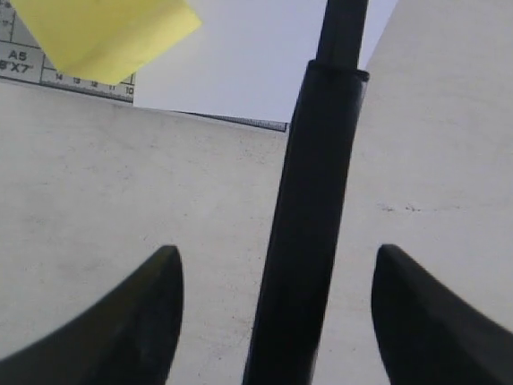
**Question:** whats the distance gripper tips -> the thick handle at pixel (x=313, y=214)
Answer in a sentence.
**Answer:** Measured at the fingertips, my distance to the thick handle at pixel (x=313, y=214) is 1.1 in.

